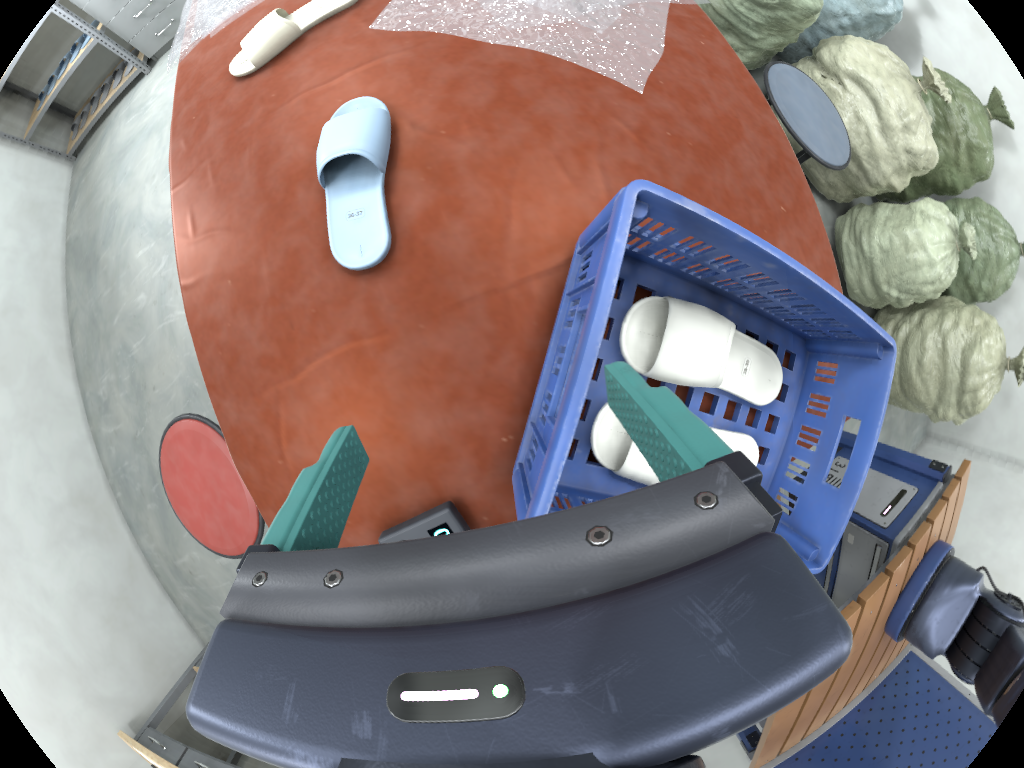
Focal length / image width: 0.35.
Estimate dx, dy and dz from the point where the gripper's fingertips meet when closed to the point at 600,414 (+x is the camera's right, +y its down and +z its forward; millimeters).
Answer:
(111, 20, 234)

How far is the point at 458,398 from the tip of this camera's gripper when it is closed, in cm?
25.7

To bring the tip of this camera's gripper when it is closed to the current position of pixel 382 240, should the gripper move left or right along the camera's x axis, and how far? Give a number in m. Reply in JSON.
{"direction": "left", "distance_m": 0.132}

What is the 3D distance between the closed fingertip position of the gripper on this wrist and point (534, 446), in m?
0.21

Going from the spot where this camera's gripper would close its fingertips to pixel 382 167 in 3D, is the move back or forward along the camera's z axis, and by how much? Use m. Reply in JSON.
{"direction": "forward", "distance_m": 0.195}

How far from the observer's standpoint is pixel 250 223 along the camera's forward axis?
35.9cm

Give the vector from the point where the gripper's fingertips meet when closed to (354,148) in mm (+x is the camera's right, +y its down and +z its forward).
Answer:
(-161, -274, 160)

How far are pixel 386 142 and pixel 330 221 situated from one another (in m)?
0.12

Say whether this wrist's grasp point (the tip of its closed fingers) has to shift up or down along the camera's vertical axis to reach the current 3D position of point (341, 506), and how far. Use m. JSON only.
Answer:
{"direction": "down", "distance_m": 0.032}

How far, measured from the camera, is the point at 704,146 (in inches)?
14.80

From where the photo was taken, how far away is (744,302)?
0.38 m

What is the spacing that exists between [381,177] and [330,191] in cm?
6.7

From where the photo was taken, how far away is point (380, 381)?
1.303ft

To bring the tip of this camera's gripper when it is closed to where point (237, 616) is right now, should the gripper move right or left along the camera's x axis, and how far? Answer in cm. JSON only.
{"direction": "left", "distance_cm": 4.2}

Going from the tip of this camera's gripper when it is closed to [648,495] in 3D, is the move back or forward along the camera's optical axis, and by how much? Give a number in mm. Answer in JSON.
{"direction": "back", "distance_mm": 90}

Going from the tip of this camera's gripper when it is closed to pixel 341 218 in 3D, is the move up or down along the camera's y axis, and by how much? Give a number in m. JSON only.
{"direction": "up", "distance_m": 0.208}

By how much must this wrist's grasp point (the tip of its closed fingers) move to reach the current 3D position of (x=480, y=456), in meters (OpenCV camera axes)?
(-0.023, 0.072, 0.263)

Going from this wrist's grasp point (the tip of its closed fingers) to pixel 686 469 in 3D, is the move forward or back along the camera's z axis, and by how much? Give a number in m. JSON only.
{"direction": "back", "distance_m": 0.067}

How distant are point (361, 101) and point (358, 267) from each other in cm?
23.6

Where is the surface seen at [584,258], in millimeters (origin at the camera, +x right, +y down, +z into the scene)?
(76, -131, 354)
